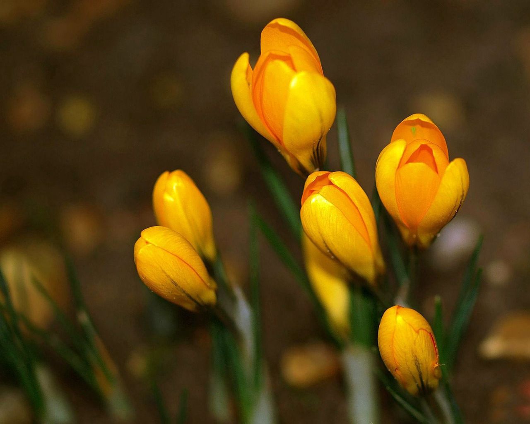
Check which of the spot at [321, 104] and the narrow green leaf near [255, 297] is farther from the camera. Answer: narrow green leaf near [255, 297]
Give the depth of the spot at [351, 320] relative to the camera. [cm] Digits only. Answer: 24.0
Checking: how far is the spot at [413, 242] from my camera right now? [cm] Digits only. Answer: 20.9
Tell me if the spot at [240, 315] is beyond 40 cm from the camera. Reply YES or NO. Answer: NO
